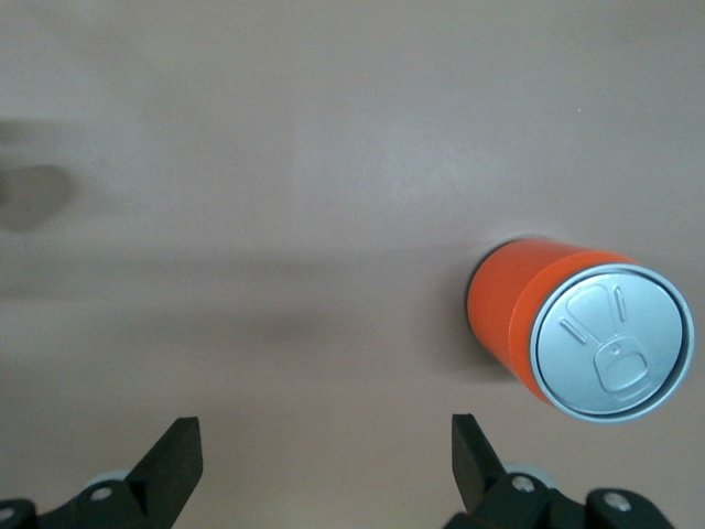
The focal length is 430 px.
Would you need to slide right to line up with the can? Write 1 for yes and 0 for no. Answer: 1
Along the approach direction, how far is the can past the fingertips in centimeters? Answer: 25.3cm
